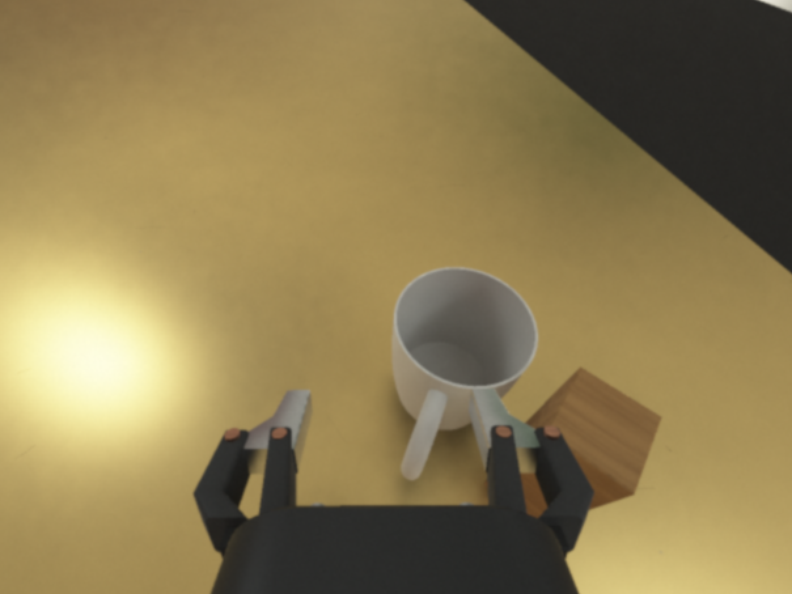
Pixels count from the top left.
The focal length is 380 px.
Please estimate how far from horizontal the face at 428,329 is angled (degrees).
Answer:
About 82 degrees
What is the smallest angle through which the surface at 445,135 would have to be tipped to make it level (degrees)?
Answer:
About 0 degrees
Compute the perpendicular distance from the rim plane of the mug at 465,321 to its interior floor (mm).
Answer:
About 73 mm
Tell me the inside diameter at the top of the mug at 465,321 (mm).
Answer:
About 70 mm
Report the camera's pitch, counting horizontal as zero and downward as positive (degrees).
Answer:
About 53 degrees
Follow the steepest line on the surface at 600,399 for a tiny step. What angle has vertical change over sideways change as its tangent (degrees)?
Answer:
About 0 degrees
